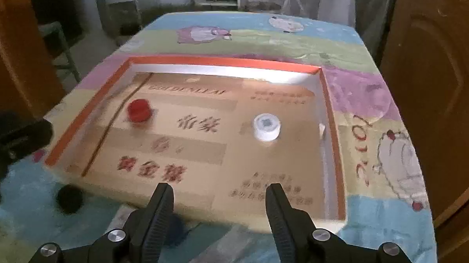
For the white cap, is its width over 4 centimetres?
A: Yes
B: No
B: No
